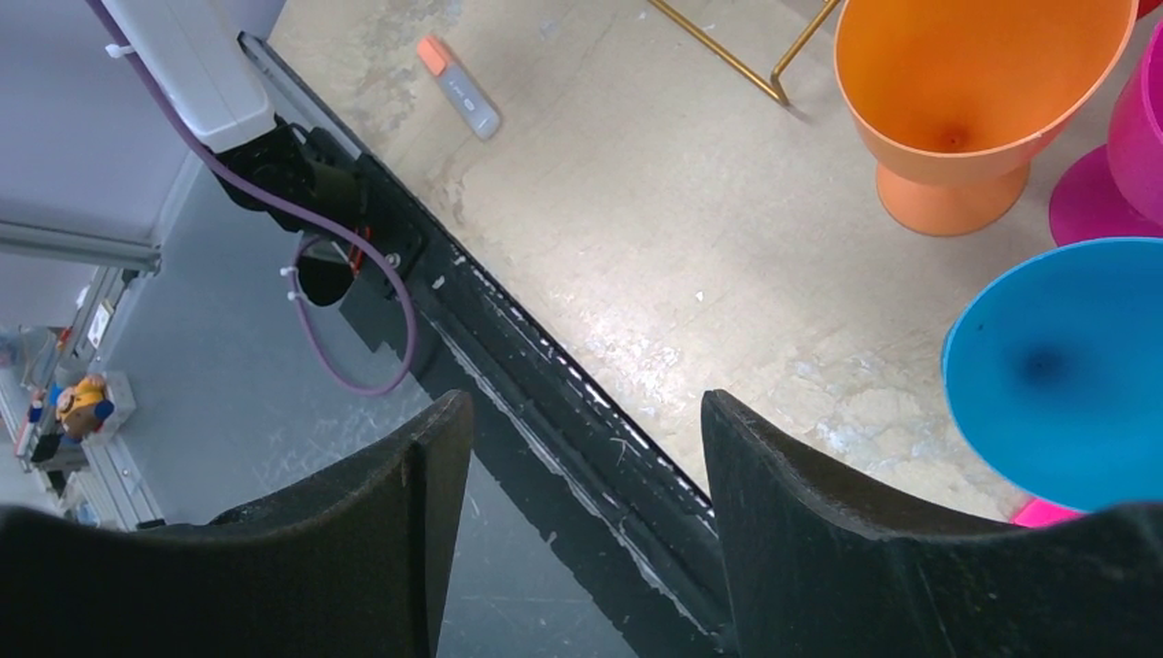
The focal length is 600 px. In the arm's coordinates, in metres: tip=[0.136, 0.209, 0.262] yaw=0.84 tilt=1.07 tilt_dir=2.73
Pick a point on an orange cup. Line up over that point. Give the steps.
Orange cup: at (967, 74)
Going straight down, the gripper lands at: (793, 392)
Error right in the image ≈ 0.096 m
Error up in the image ≈ 0.137 m
Image right, in the arm's axes = (cos(yaw), sin(yaw)) = (cos(0.84), sin(0.84)) = (0.667, 0.745)
Image up, in the arm's axes = (-sin(yaw), cos(yaw)) = (-0.745, 0.667)
Move = error right × image right + error up × image up = 0.096 × (0.667, 0.745) + 0.137 × (-0.745, 0.667) = (-0.038, 0.163) m
Target = tip + move = (0.136, 0.209) + (-0.038, 0.163) = (0.098, 0.372) m
Length of the move = √((-0.038)² + 0.163²) = 0.167 m
Lined up before moving (within 0.02 m)? 0.167 ≥ 0.02, so no
